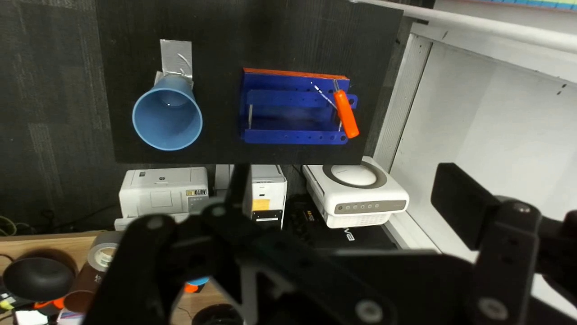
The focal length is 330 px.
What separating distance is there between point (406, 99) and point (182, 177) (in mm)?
1297

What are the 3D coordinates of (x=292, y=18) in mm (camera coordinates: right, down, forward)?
(5, -232, 530)

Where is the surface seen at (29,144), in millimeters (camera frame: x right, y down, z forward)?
(-1087, -82, 1384)

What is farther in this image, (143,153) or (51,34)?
(51,34)

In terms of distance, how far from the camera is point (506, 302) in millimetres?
68

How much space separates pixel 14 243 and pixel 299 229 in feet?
3.447

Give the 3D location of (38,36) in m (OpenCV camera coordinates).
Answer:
(-0.923, -0.468, 1.222)

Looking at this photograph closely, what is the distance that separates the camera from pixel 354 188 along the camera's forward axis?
1501mm

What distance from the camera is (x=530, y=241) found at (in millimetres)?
91

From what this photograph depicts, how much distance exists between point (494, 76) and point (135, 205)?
1591 millimetres

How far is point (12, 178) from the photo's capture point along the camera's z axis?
1.431 meters

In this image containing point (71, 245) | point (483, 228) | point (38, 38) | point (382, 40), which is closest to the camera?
point (483, 228)

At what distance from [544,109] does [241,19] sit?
111.7 cm

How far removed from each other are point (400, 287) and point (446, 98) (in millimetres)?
1721

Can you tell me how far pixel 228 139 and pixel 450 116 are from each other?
131.3cm

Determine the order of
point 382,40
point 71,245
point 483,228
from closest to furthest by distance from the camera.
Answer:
point 483,228, point 382,40, point 71,245

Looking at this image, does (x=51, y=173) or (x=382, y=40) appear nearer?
(x=382, y=40)

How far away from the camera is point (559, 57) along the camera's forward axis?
0.827m

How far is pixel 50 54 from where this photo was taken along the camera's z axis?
1.256 m

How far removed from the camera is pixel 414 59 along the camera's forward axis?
178.4 cm

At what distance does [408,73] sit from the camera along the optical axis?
5.978 feet

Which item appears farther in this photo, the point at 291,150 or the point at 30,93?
the point at 30,93

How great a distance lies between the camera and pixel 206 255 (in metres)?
0.114
